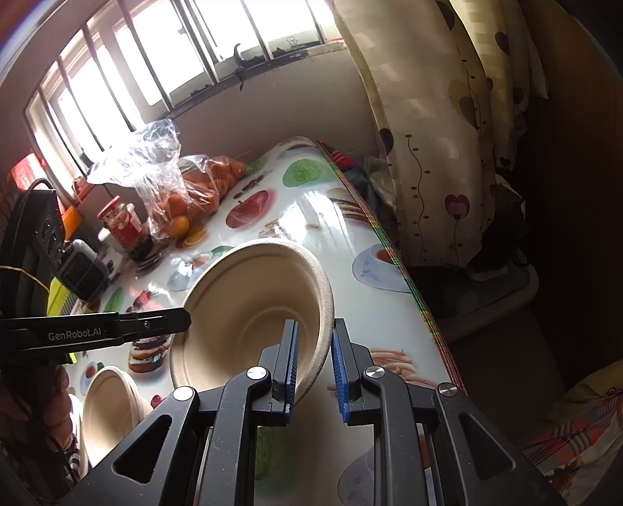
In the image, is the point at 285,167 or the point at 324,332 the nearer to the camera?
the point at 324,332

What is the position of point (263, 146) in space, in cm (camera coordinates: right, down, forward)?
(-12.1, -29.7, 54.2)

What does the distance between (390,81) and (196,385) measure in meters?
0.41

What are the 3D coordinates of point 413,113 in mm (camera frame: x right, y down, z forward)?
(146, -215, 268)

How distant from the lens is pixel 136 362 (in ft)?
0.76

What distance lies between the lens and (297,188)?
1.087 ft

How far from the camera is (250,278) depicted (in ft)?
0.60

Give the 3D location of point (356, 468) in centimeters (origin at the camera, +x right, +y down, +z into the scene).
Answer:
(2.8, 12.7, 10.8)

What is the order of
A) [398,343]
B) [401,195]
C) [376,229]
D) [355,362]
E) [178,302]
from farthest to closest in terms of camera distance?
[401,195]
[178,302]
[376,229]
[398,343]
[355,362]

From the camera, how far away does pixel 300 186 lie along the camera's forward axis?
333 millimetres

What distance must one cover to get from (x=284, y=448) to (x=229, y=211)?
1.183 feet

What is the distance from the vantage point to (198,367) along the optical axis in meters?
0.15

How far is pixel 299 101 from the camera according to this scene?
1.567 ft

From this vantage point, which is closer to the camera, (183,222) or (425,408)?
(425,408)

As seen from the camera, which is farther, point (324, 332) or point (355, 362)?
point (324, 332)

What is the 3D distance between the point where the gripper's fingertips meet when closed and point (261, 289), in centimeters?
7.0

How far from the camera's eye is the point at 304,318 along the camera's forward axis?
171mm

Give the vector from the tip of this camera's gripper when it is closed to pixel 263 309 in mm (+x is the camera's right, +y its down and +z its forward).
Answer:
(-40, -1, 59)

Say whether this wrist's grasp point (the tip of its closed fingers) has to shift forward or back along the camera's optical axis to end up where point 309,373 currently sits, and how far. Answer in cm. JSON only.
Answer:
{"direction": "back", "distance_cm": 2.5}

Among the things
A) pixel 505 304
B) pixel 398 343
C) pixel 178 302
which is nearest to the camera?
pixel 398 343

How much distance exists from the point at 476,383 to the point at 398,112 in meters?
0.61

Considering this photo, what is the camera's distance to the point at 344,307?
7.47 inches

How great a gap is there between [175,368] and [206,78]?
65.5cm

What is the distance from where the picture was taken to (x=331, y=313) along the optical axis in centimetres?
12.0

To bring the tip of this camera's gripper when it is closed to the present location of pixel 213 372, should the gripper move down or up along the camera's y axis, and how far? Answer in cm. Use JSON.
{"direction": "down", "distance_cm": 4.3}

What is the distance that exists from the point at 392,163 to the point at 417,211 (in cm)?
8.6

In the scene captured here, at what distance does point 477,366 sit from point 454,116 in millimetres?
566
